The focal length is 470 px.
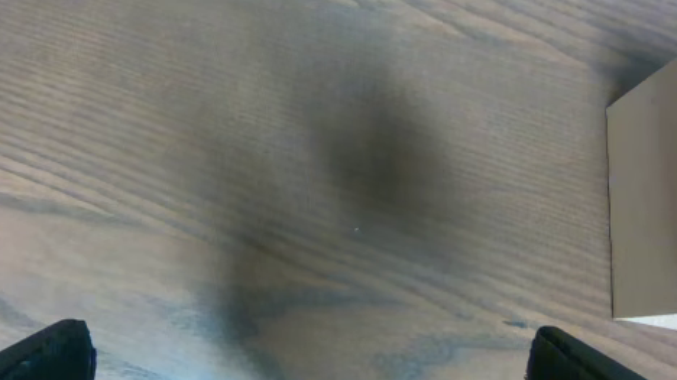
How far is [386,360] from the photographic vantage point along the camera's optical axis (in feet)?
0.801

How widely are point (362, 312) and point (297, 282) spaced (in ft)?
0.124

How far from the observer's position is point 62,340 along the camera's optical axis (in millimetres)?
85

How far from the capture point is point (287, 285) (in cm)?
25.0

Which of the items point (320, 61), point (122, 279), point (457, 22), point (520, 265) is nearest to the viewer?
point (122, 279)

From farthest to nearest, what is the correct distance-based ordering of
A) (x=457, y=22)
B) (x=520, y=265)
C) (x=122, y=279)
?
(x=457, y=22), (x=520, y=265), (x=122, y=279)

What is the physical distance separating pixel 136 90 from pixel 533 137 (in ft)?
0.799

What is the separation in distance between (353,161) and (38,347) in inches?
8.40

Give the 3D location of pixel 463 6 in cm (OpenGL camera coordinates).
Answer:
(8.5, 12.5, -32.3)

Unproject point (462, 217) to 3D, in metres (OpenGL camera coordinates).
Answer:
(0.070, -0.016, -0.274)

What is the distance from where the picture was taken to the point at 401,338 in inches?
9.78

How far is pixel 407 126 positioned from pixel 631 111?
0.129 meters

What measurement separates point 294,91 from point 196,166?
75 millimetres

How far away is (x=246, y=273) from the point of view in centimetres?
24.9

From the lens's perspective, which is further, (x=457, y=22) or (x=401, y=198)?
(x=457, y=22)

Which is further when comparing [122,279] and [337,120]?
[337,120]

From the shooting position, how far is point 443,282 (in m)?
0.261

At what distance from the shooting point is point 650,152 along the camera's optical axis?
0.259m

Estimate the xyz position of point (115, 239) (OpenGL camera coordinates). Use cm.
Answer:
(-12.0, -2.7, -24.6)

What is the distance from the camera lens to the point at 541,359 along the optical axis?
0.094 meters

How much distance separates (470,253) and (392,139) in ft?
0.261

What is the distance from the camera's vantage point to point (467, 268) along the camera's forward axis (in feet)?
0.870
